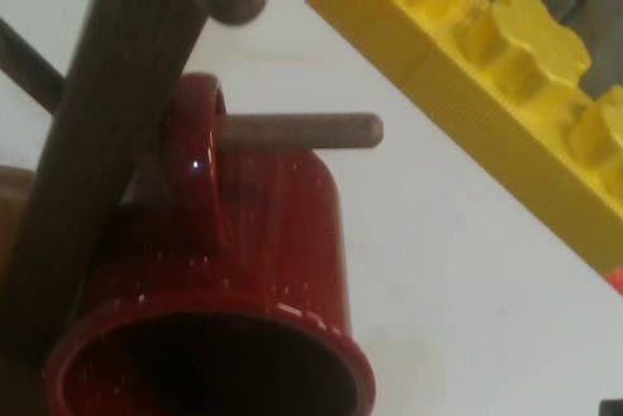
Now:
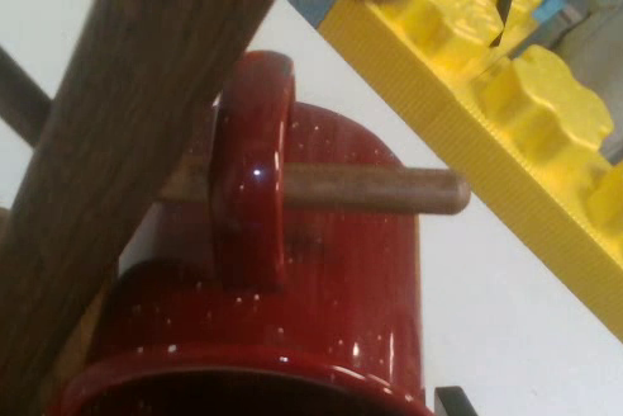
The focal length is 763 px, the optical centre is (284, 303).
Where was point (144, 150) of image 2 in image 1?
[134, 113]
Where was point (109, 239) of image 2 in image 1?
[114, 183]
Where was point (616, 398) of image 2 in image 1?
[579, 313]
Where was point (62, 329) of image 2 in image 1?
[83, 257]
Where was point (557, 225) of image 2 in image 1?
[539, 161]
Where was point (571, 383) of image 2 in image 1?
[537, 301]
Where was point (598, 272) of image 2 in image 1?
[580, 204]
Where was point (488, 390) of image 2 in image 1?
[458, 309]
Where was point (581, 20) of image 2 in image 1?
out of view
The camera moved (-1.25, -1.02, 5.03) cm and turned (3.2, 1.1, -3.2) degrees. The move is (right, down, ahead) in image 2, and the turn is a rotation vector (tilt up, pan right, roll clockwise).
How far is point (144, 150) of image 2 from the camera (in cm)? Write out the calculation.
Match in image 1: (134, 113)
Lens distortion: small
Corrected for the turn = (134, 113) rotated by (-3.2, -1.1, 3.2) degrees = (130, 149)
Shift in x = 130 - 144 = -14 px
Pixels from centre = 130 - 284 = -154 px
Depth = (focal length * move right - pixels from centre * move ahead) / shift = (763 * (-1.25) - (-154) * 5.03) / (-14) = (-953.75 - (-774.62)) / (-14) = -179.13 / (-14) = 12.8 cm
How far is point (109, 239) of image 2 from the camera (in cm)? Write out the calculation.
Match in image 1: (114, 183)
Lens distortion: small
Corrected for the turn = (114, 183) rotated by (-3.2, -1.1, 3.2) degrees = (106, 216)
Shift in y = 216 - 239 = -23 px
Pixels from centre = 216 - 303 = -87 px
Depth = (focal length * move down - pixels from centre * move ahead) / shift = (763 * (-1.02) - (-87) * 5.03) / (-23) = (-778.26 - (-437.61)) / (-23) = -340.65 / (-23) = 14.8 cm
